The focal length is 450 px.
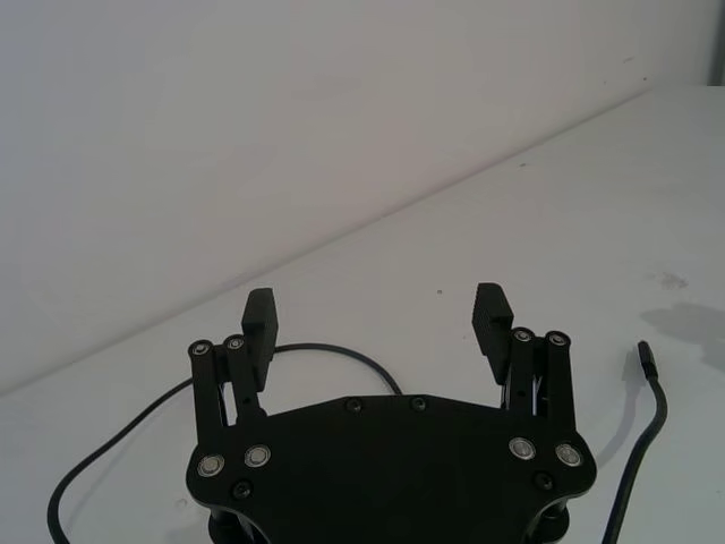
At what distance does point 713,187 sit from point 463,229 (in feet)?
0.905

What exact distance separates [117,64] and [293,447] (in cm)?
36.7

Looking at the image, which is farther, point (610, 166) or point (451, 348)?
point (610, 166)

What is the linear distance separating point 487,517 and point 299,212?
427mm

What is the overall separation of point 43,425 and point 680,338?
0.523 m

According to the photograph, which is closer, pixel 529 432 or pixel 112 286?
pixel 529 432

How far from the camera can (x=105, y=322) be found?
0.417 meters

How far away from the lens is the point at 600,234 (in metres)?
0.466

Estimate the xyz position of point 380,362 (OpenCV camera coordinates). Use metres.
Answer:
(0.015, 0.072, 0.366)

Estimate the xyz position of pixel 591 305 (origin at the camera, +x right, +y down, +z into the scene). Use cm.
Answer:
(19.8, 2.7, 38.2)

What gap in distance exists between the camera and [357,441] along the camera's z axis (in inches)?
4.21

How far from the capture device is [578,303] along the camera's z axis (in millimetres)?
387

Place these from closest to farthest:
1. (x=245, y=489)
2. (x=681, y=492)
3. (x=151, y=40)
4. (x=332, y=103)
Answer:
(x=245, y=489)
(x=681, y=492)
(x=151, y=40)
(x=332, y=103)

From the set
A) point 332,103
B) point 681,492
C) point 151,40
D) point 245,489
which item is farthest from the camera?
point 332,103

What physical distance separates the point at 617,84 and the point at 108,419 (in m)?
0.873

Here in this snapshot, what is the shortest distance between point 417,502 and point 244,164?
39.8 centimetres

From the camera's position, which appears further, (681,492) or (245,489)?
(681,492)

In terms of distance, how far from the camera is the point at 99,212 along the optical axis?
377 millimetres

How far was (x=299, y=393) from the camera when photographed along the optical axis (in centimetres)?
35.5

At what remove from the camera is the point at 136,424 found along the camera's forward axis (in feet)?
1.199

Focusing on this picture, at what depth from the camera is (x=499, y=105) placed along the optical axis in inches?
24.49

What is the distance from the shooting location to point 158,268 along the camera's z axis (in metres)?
0.422

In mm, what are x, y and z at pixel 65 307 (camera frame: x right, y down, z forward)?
(-261, 30, 389)
